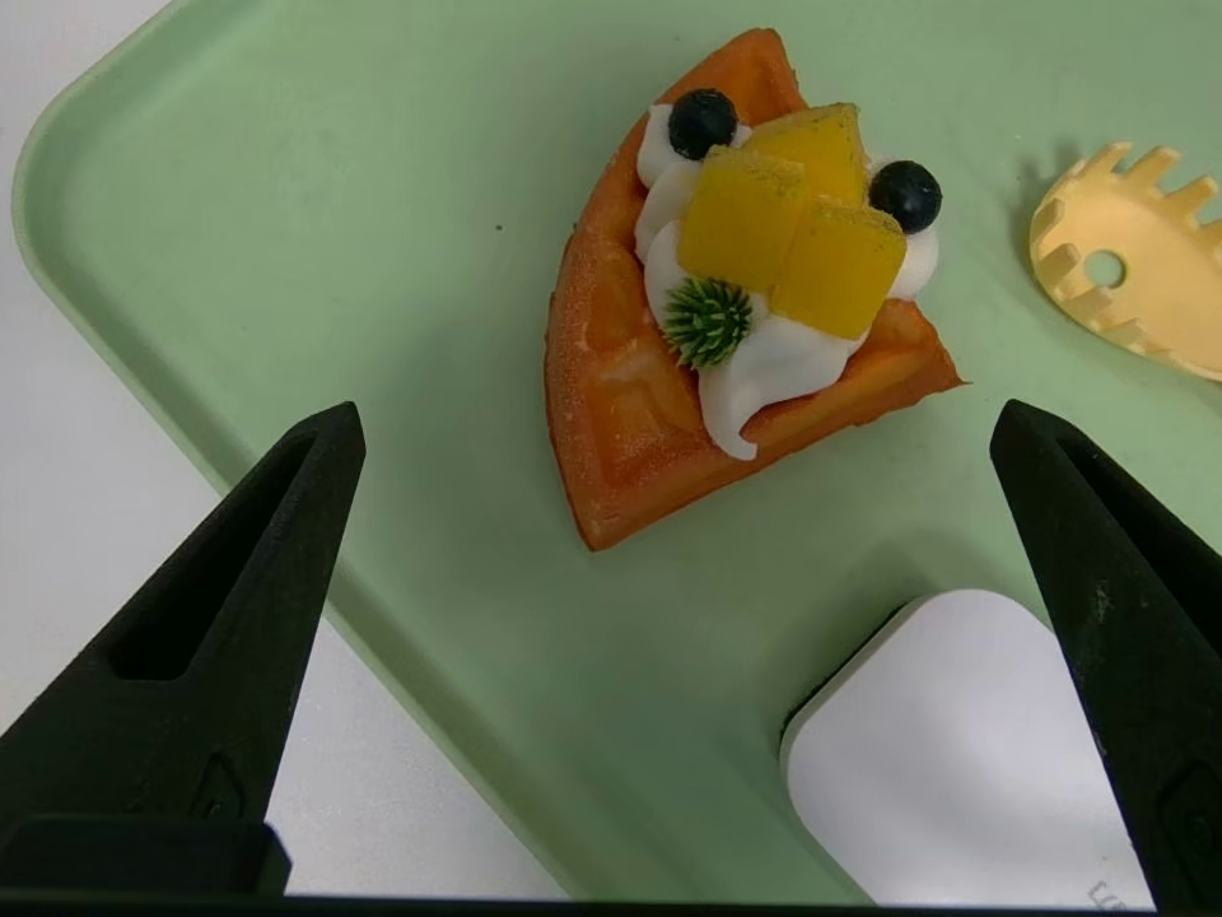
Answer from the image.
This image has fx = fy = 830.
If the image were rotated by two quarter turns, would the pale yellow spaghetti server at (1183, 310) sit on the left or right?
(A) left
(B) right
Answer: A
For an arm entering from the left edge of the camera's view, which of the fruit pastry at (741, 335) or the pale yellow spaghetti server at (1183, 310) is first in line?
(A) the fruit pastry
(B) the pale yellow spaghetti server
Answer: A
